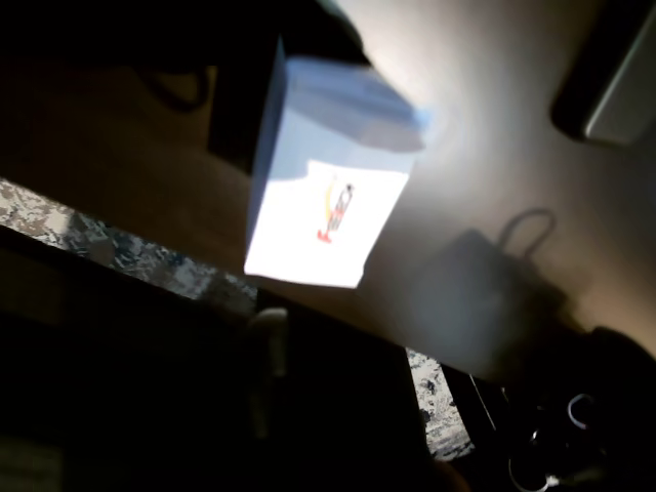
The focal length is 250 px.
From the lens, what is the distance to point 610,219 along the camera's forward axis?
0.496ft

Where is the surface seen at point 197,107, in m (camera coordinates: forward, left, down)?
(0.143, 0.070, -0.079)

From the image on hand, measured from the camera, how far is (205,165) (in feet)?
0.51

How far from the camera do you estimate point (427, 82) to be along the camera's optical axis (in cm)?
13.1

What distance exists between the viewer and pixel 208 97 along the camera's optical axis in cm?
14.1

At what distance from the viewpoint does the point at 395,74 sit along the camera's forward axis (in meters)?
0.13

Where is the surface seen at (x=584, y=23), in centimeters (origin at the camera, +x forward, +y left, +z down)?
(11.7, -12.8, -10.8)

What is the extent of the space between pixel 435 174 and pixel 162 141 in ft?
0.54

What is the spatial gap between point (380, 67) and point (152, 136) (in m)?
0.14

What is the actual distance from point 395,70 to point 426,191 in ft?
0.22

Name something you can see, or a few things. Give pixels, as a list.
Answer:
- servo box (325, 205)

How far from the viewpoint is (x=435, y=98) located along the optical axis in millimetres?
133

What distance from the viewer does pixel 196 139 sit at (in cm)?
15.0

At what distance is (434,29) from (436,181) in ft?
0.24

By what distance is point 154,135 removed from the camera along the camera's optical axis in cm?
15.1
